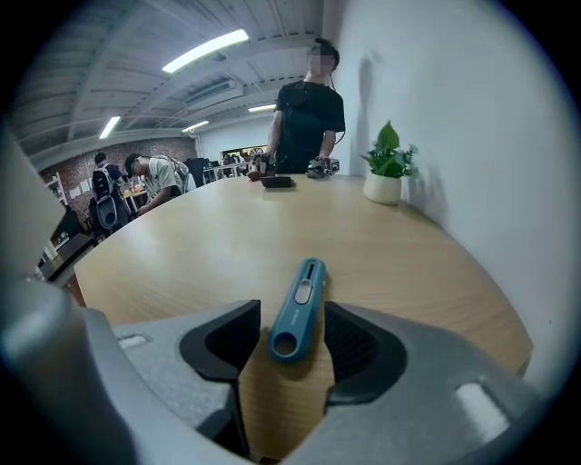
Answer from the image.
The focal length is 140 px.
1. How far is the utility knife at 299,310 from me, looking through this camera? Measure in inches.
about 4.0 inches
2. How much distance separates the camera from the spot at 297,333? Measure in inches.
about 3.3 inches
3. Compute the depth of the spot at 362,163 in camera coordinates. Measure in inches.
about 29.8 inches
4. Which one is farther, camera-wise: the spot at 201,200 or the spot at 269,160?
the spot at 269,160
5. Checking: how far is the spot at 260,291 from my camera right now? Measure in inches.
about 5.3 inches
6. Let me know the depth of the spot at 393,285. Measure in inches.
about 5.0 inches
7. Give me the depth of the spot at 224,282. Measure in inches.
about 5.7 inches
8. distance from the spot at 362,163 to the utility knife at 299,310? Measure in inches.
about 37.1 inches
